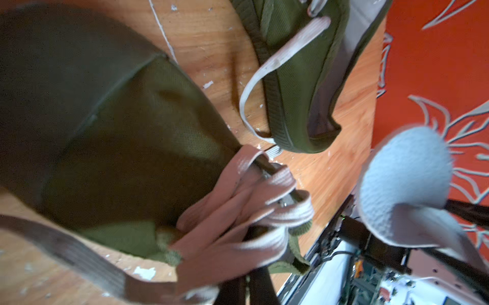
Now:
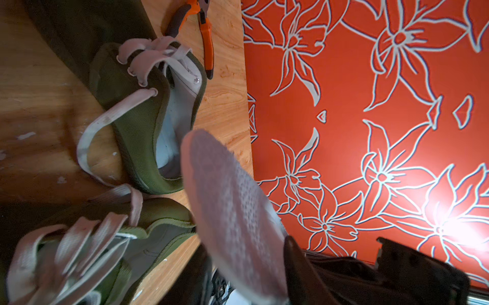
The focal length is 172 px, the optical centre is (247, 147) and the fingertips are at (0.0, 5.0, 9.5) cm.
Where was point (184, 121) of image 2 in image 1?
[336, 66]
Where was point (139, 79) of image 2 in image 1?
[313, 5]
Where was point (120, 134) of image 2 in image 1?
[278, 83]
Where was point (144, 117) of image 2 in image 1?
[309, 59]
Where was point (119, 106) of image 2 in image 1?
[291, 44]
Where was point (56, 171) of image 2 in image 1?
[225, 120]
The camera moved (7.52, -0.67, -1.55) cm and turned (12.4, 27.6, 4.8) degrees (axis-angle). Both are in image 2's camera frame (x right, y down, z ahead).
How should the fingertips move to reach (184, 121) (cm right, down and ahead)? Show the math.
Match in image 1: (336, 66)
Lens distortion: small
With the camera's turn undone = (336, 66) rotated by (-12.4, -27.6, -4.8) degrees = (239, 111)
Disparity in x = 239 - 184 = 55 px
Pixels from centre = 239 - 247 = -8 px
Depth = (focal length * move right - pixels from centre * move ahead) / disparity = (172 * 7.52 - (-8) * (-1.55)) / 55 = (1293.44 - 12.4) / 55 = 1281.04 / 55 = 23.3 cm
Right of the camera = (x - centre x) * depth / focal length = (184 - 247) * 23.3 / 172 = -8.5 cm
Down from the camera = (y - centre y) * depth / focal length = (121 - 147) * 23.3 / 172 = -3.5 cm
From the fingertips = (right, down, depth) - fingertips = (-8.5, -3.5, 23.3) - (0.0, 5.0, 9.5) = (-8.5, -8.5, 13.8) cm
If I closed now, would that point be between the fingertips? no
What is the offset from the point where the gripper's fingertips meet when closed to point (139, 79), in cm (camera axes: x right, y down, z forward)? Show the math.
Match in image 1: (313, 5)
Lens distortion: small
With the camera's turn undone = (313, 5) rotated by (-12.4, -27.6, -4.8) degrees = (216, 62)
Disparity in x = 216 - 139 = 77 px
Pixels from centre = 216 - 247 = -31 px
Depth = (focal length * move right - pixels from centre * move ahead) / disparity = (172 * 7.52 - (-31) * (-1.55)) / 77 = (1293.44 - 48.05) / 77 = 1245.39 / 77 = 16.2 cm
Right of the camera ≈ -10.2 cm
Down from the camera ≈ -6.0 cm
From the fingertips = (right, down, depth) - fingertips = (-10.2, -6.0, 16.2) - (0.0, 5.0, 9.5) = (-10.2, -11.0, 6.7) cm
If I closed now, would that point be between the fingertips? no
